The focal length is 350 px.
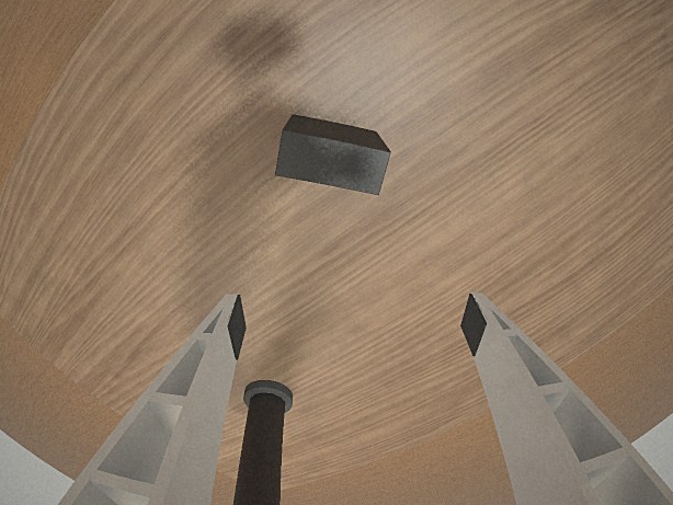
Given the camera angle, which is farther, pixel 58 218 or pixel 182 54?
pixel 58 218

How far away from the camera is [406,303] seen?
50.6 cm

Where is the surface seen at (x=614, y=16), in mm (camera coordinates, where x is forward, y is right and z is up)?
(290, 367, 309)

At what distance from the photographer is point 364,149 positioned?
11.61 inches

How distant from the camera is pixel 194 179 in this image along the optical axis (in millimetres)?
401

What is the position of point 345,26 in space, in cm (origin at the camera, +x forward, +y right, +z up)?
(32.0, 1.0, 23.7)

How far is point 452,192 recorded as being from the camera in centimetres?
42.0

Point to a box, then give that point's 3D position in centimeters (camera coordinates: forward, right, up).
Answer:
(332, 155), at (29.7, -0.3, 8.4)

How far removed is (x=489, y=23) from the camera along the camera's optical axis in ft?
1.030

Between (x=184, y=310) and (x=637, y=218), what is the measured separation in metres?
0.753

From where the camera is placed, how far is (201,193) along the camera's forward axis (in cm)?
41.1

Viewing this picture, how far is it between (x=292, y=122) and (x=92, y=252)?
36.9 cm

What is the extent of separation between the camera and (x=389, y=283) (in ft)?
1.595

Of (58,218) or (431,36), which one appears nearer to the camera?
(431,36)

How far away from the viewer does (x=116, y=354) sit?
558mm

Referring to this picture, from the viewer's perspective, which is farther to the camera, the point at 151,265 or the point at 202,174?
the point at 151,265

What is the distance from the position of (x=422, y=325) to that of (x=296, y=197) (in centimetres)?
27.8

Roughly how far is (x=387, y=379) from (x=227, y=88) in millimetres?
517
